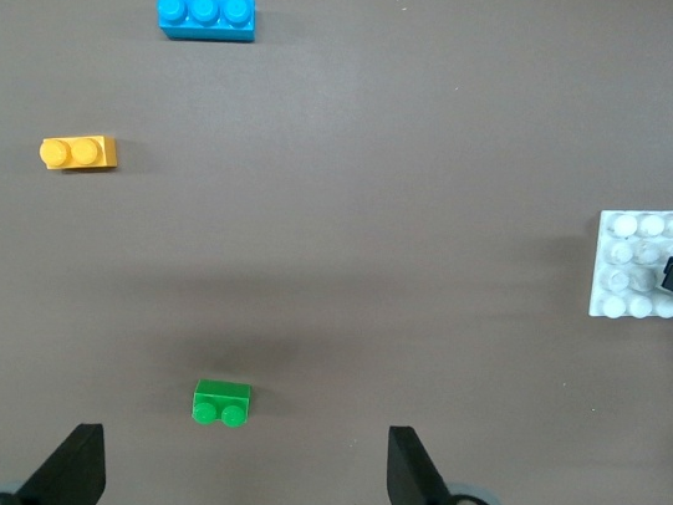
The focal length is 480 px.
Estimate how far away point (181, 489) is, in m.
0.609
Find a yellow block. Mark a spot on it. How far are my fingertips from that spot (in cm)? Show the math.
Where the fingertips would meet: at (248, 437), depth ≈ 16.4 cm
Yellow block: at (82, 151), depth ≈ 48.4 cm
Forward = object depth − fingertip depth = 48.4 − 16.4 = 32.0 cm
Right of the fingertips ≈ -18.7 cm
Down from the fingertips ≈ -16.7 cm
Total distance = √(forward² + right² + down²) = √(32.0² + (-18.7)² + (-16.7)²) = 40.7 cm
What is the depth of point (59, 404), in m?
0.584
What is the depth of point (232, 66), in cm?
51.9
